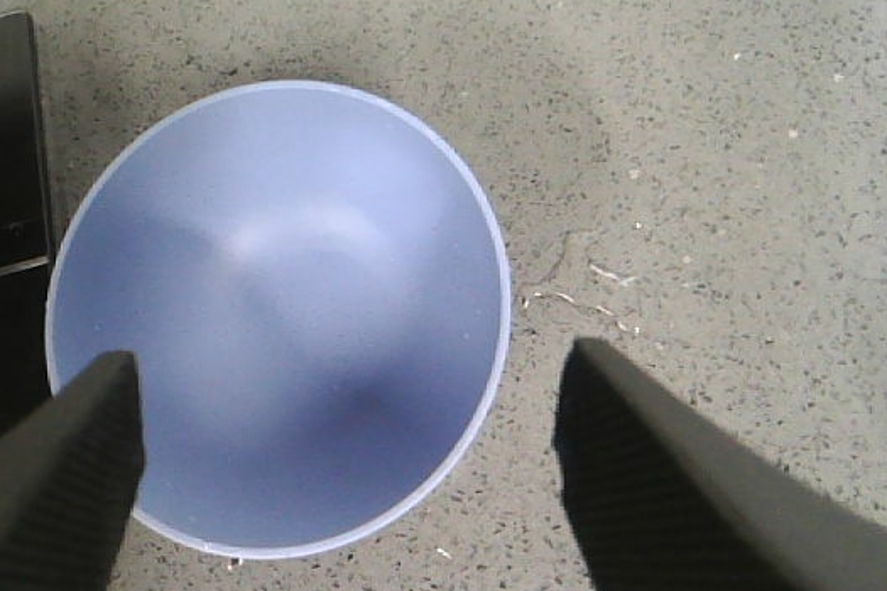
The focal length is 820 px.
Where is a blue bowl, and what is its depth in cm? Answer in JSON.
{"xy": [291, 249], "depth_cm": 33.5}
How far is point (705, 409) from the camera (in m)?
0.298
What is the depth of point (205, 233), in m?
0.320
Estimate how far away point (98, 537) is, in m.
0.095
